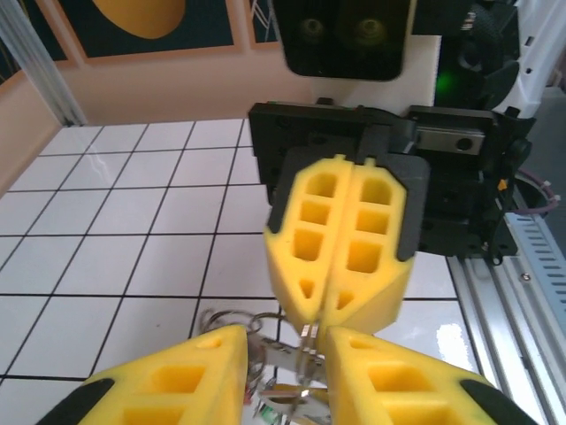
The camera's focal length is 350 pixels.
Comparing pixel column 203, row 153 with pixel column 82, row 255, the nearer to the camera is pixel column 82, row 255.
In this image, the depth of pixel column 62, row 71 is roughly 73.5 cm.
Pixel column 354, row 325 lies at a distance from pixel column 426, row 213 of about 7.6 cm.
From where the picture was taken, pixel column 354, row 325 is about 10.9 cm away.
Comparing pixel column 232, row 367 with pixel column 125, row 227, the object at greater depth is pixel column 125, row 227.
Between pixel column 232, row 367 and pixel column 125, row 227, the distance is 49.7 cm.
As the crow flies, pixel column 203, row 153 to pixel column 62, row 71 is 39.6 cm.
